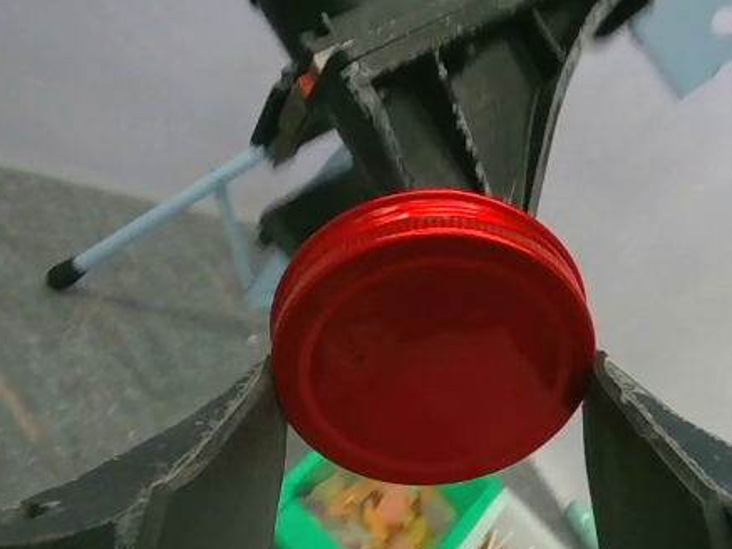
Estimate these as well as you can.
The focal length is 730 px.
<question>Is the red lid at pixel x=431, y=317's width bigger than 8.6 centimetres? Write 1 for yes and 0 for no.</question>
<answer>0</answer>
